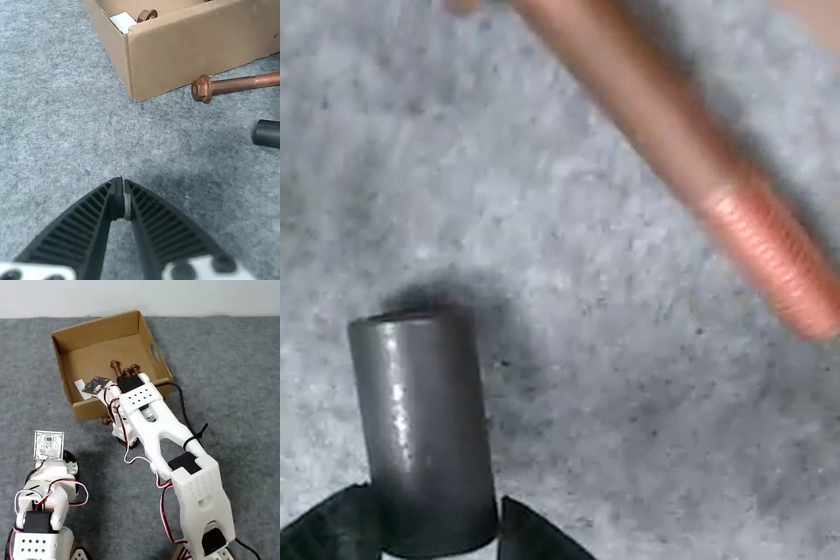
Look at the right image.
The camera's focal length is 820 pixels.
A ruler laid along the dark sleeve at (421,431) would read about 3 cm.
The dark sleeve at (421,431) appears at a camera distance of 11 cm.
